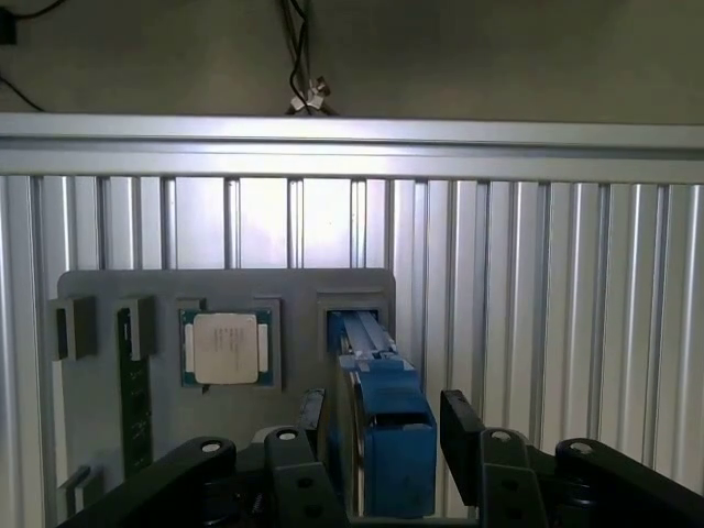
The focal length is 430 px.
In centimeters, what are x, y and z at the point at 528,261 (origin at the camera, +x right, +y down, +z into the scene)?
(11.5, -0.5, 28.1)

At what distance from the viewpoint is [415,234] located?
27.7 cm

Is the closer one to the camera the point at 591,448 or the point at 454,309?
the point at 591,448

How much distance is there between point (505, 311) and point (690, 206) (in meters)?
0.143

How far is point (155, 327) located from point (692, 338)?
1.144 feet

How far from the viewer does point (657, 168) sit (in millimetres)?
281

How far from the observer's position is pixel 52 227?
0.265 metres

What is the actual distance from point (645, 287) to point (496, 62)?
996 millimetres

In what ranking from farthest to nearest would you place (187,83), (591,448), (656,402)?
(187,83), (656,402), (591,448)

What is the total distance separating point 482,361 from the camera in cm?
28.2

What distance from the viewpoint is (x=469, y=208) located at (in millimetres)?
277

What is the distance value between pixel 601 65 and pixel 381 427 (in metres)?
1.322

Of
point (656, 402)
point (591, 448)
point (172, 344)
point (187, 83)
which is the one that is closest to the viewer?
point (591, 448)

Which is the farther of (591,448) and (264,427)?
(264,427)

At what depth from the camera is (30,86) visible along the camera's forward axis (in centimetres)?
105.0

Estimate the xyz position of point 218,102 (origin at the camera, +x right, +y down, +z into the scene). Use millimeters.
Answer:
(-333, -416, 1077)

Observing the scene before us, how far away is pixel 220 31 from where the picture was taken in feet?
3.497

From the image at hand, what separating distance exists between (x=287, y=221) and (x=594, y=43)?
1214 mm

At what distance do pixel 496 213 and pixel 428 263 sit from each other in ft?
0.179

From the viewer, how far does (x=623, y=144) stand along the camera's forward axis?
277 mm

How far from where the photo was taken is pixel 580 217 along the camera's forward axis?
0.921ft

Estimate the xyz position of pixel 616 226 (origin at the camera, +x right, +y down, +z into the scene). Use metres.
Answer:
(0.174, -0.028, 0.282)

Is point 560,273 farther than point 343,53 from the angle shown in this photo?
No
